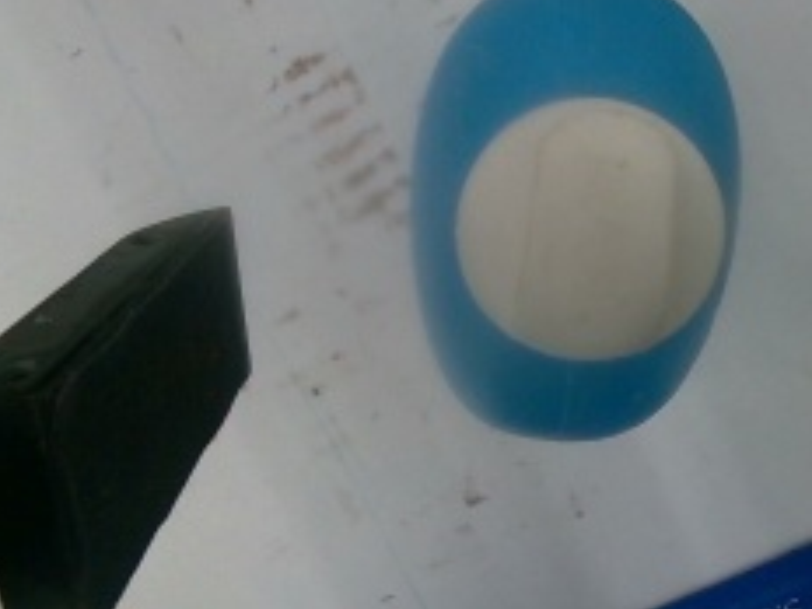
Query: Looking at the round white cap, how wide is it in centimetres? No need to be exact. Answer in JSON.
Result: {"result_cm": 3}
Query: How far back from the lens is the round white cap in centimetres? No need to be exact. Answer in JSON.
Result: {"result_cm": 9}
